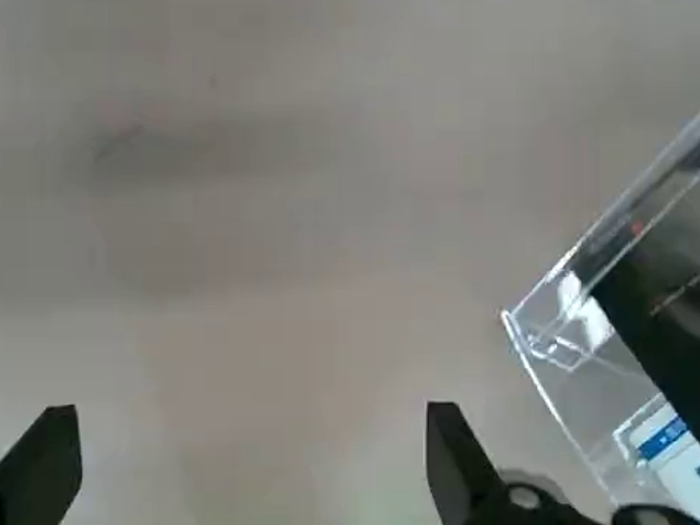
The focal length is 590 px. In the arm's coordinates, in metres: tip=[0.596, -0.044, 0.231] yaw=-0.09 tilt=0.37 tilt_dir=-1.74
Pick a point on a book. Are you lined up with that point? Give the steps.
Book: at (699, 303)
Going straight down, the gripper lands at: (287, 117)
Error right in the picture ≈ 0.224 m
Error up in the picture ≈ -0.077 m
Picture right, in the arm's axes = (cos(yaw), sin(yaw)) = (cos(-0.09), sin(-0.09)) = (0.996, -0.090)
Picture up, in the arm's axes = (-sin(yaw), cos(yaw)) = (0.090, 0.996)
Move = error right · picture right + error up · picture up = 0.224 · (0.996, -0.090) + (-0.077) · (0.090, 0.996) = (0.216, -0.097) m
Goal = tip + move = (0.596, -0.044) + (0.216, -0.097) = (0.812, -0.141) m
Length of the move = √(0.216² + (-0.097)²) = 0.237 m
Lined up (within 0.02 m)? 0.237 ≥ 0.02, so no
